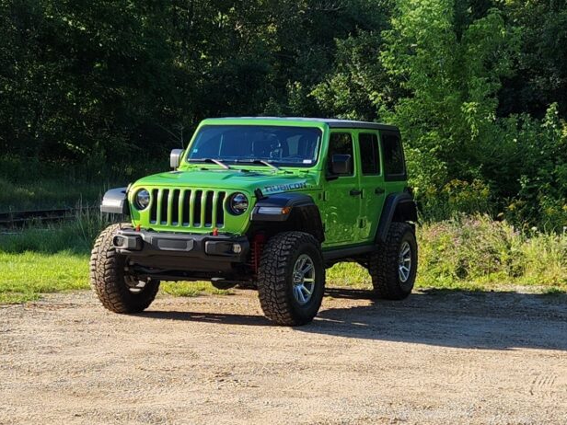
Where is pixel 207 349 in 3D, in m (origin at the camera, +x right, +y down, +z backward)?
(-0.65, 1.17, -9.54)

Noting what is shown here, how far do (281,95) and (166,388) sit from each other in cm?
3720

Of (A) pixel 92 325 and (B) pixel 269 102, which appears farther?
(B) pixel 269 102

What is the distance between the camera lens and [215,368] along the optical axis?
8.66 meters

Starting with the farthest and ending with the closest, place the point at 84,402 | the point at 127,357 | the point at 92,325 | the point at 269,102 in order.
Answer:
the point at 269,102, the point at 92,325, the point at 127,357, the point at 84,402

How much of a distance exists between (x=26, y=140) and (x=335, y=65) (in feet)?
42.1

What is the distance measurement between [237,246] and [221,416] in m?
3.46

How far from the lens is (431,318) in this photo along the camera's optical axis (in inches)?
464

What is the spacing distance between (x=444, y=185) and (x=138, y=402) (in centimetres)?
1405

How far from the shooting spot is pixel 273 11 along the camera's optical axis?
49.2m

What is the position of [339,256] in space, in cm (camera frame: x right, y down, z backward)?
(60, 47, -1213)

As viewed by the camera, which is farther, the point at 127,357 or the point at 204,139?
the point at 204,139

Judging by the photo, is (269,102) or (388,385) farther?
(269,102)

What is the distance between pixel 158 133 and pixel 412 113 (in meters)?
24.6

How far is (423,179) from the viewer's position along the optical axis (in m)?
21.1

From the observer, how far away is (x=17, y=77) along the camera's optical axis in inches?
1451

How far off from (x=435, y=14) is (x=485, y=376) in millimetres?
14315

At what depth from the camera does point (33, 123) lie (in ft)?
126

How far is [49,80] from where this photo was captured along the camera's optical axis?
3826 centimetres

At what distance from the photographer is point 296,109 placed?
41.4 metres

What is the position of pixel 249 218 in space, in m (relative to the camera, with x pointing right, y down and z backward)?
(-0.32, 0.06, -10.55)

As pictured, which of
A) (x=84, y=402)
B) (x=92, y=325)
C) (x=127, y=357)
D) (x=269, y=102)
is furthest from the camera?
(x=269, y=102)

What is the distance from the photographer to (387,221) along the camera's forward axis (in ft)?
42.6
